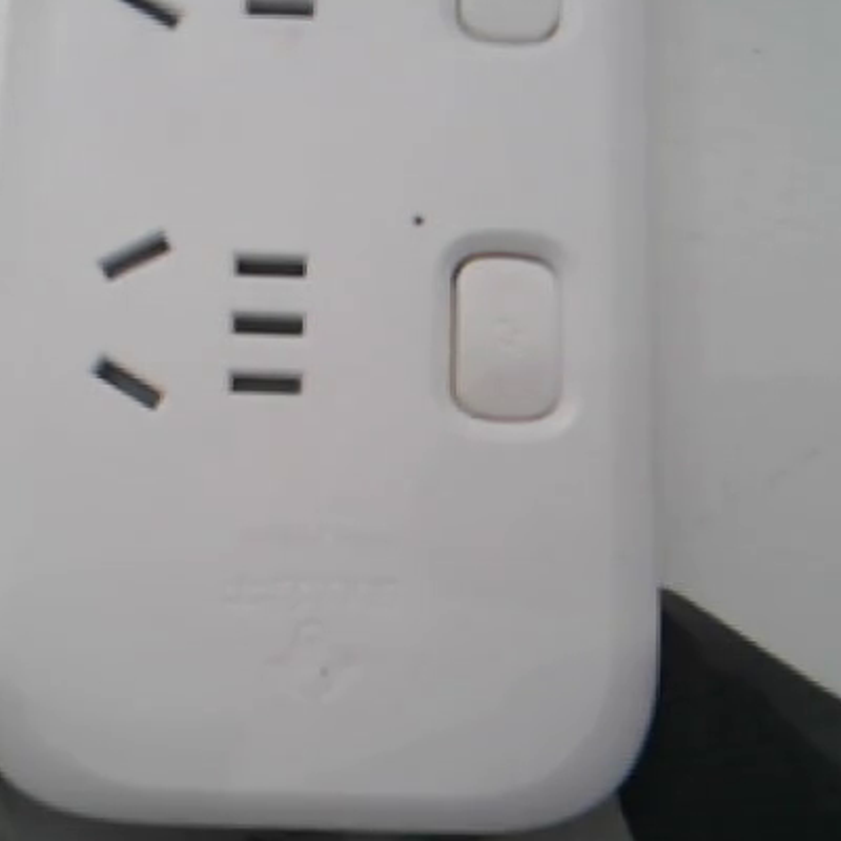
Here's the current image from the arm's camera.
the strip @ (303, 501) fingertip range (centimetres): 3.1
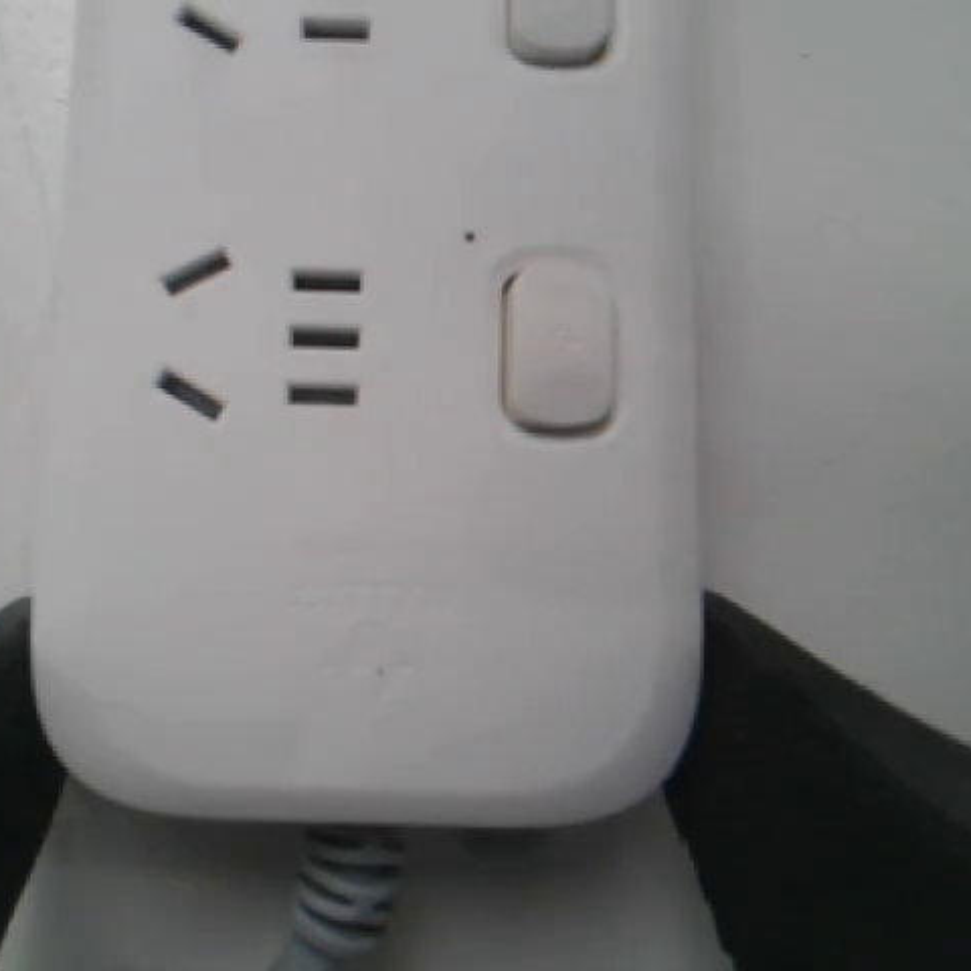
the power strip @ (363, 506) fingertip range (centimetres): 3.1
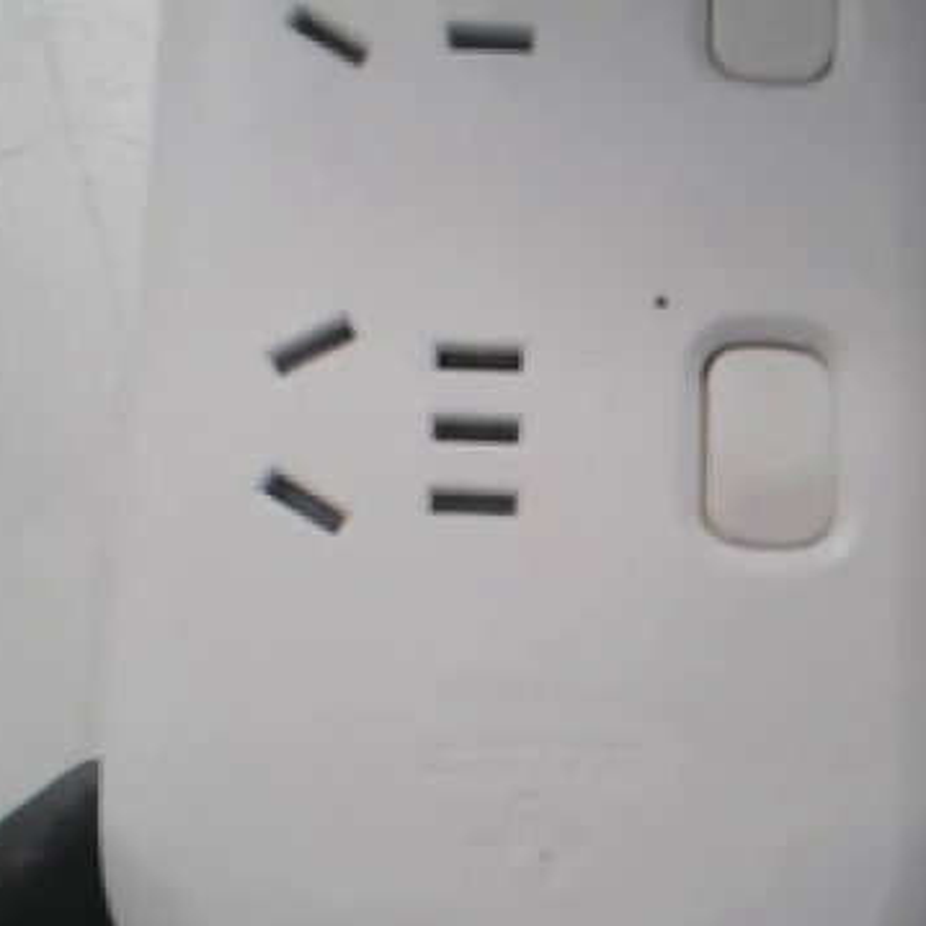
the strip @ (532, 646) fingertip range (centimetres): 3.1
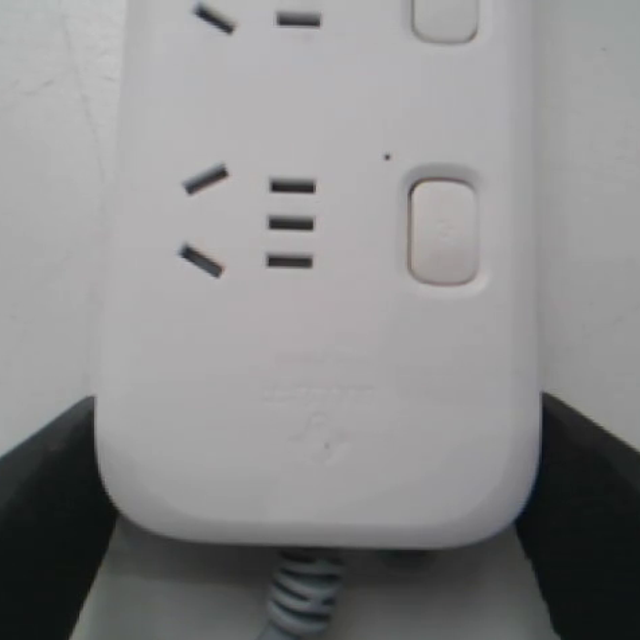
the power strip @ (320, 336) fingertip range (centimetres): 3.0
